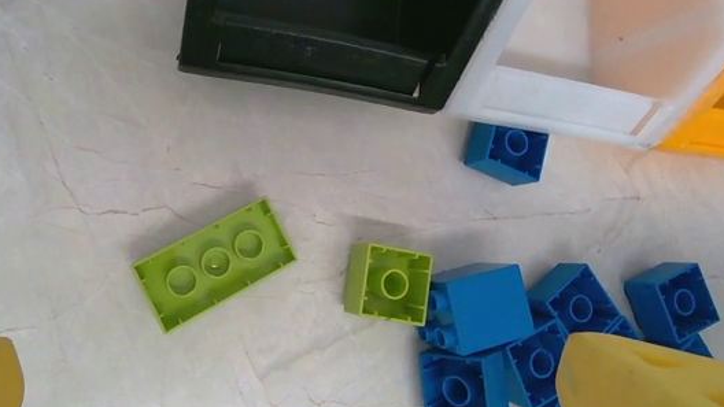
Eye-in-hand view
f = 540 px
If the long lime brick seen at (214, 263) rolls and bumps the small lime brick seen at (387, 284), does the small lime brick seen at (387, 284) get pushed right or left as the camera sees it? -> Right.
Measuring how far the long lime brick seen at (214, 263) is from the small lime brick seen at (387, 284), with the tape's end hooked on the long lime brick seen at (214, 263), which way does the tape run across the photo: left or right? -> Right.
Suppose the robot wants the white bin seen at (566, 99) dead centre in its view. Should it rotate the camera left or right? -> Right.
